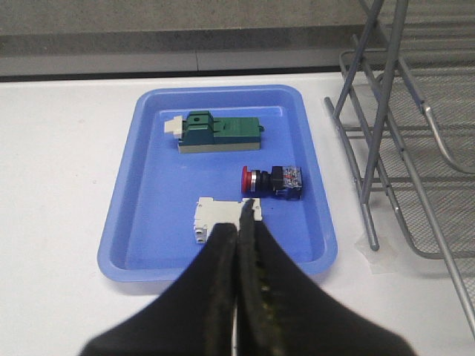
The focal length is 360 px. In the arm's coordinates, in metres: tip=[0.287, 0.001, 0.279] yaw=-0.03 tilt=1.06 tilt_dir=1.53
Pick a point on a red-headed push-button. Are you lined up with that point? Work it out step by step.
Red-headed push-button: at (272, 180)
Going straight down, the gripper lands: below the image
Offset right in the image ≈ 0.055 m
Offset up in the image ≈ 0.229 m
Image right, in the arm's axes = (cos(yaw), sin(yaw)) = (cos(-0.03), sin(-0.03)) = (1.000, -0.030)
Image up, in the arm's axes = (-sin(yaw), cos(yaw)) = (0.030, 1.000)
Move = offset right × image right + offset up × image up = 0.055 × (1.000, -0.030) + 0.229 × (0.030, 1.000) = (0.062, 0.227) m
New position = tip + move = (0.287, 0.001) + (0.062, 0.227) = (0.349, 0.228) m
Length of the move = √(0.062² + 0.227²) = 0.235 m
Lined up (within 0.02 m)? 0.235 ≥ 0.02, so no
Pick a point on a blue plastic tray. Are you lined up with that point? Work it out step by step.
Blue plastic tray: at (140, 179)
Going straight down, the gripper lands: below the image
Offset right in the image ≈ -0.118 m
Offset up in the image ≈ 0.252 m
Image right, in the arm's axes = (cos(yaw), sin(yaw)) = (cos(-0.03), sin(-0.03)) = (1.000, -0.030)
Image up, in the arm's axes = (-sin(yaw), cos(yaw)) = (0.030, 1.000)
Move = offset right × image right + offset up × image up = -0.118 × (1.000, -0.030) + 0.252 × (0.030, 1.000) = (-0.110, 0.256) m
New position = tip + move = (0.287, 0.001) + (-0.110, 0.256) = (0.177, 0.257) m
Length of the move = √((-0.110)² + 0.256²) = 0.279 m
Lined up (within 0.02 m)? 0.279 ≥ 0.02, so no
